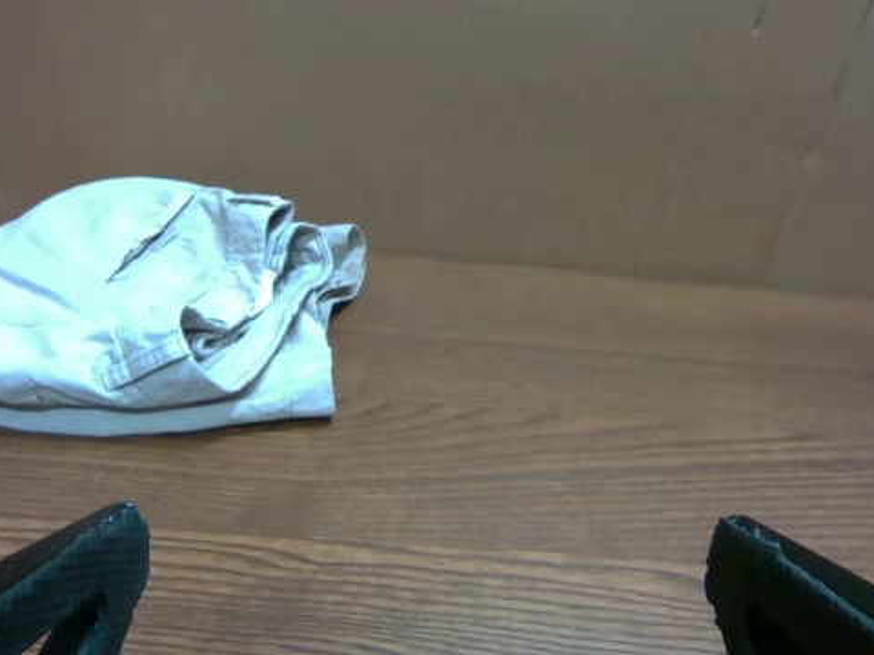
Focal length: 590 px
The approach-axis offset between the TCP and the off-white garment at (11,352) is 21.8 cm.
Laterally, the off-white garment at (11,352) lies away from the gripper tips by 23.6 cm to the left.
